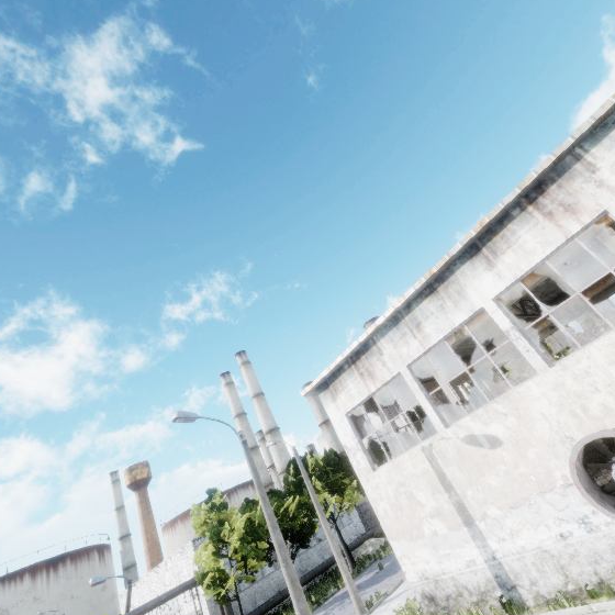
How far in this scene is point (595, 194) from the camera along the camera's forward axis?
9.33 m

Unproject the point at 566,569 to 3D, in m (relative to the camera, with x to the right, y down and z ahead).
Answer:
(7.36, 7.44, 9.69)

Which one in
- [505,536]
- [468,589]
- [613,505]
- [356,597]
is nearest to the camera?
[613,505]

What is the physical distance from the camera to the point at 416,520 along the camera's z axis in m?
13.2

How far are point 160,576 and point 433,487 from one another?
35.4 metres

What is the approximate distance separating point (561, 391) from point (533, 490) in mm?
3173

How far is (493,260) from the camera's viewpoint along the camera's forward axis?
11266 millimetres

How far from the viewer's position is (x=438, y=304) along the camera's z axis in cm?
1266

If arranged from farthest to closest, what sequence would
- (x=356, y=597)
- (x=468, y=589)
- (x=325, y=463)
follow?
(x=325, y=463) > (x=356, y=597) > (x=468, y=589)

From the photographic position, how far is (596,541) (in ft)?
30.2

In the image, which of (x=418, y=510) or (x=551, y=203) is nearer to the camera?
(x=551, y=203)

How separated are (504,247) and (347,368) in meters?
8.09

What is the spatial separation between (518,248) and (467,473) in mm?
7672

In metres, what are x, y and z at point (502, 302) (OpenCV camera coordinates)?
(7.78, -0.18, 13.71)

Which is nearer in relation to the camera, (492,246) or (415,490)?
(492,246)

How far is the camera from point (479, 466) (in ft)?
37.8

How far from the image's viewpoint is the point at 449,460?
12273mm

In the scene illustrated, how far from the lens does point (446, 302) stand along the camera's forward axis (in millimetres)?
12446

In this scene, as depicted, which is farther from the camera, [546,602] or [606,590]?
[546,602]

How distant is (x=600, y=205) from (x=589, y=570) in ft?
32.6

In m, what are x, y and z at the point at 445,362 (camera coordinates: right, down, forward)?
(10.38, 4.18, 25.94)

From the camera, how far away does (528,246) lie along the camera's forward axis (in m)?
10.5

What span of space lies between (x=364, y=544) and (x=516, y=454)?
29.7 metres
